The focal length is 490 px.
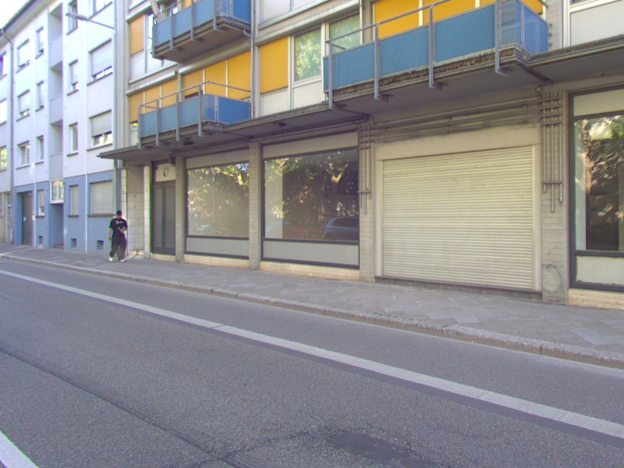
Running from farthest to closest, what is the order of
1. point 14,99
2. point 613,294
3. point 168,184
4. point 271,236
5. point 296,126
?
point 14,99 → point 168,184 → point 271,236 → point 296,126 → point 613,294

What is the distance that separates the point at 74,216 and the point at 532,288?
840 inches

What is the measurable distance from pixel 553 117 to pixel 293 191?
12752 mm

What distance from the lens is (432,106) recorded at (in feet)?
30.1

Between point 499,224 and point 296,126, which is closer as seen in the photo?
point 499,224

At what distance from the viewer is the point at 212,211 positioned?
1688 cm

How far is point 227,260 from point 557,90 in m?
9.88

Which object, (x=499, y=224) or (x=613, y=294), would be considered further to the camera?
(x=499, y=224)

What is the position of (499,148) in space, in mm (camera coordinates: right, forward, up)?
(3349, 8353, 1477)

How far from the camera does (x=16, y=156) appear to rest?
2979 centimetres

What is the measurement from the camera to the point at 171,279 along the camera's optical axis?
12.7m

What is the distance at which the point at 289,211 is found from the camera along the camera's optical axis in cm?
1929

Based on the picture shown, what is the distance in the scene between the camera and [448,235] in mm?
9185

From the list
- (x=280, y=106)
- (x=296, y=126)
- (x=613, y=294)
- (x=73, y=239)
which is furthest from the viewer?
(x=73, y=239)

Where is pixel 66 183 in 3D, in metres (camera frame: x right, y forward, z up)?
(-11.46, 23.72, 2.32)

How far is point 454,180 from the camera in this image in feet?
29.6

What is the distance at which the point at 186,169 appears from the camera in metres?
16.0

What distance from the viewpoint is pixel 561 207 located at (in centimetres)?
751

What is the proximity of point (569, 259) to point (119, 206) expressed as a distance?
16673 mm

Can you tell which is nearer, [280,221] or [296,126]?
[296,126]

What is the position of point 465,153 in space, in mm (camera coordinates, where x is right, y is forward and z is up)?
(2887, 8843, 1462)

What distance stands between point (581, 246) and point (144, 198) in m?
14.6

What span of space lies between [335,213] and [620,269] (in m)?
14.6
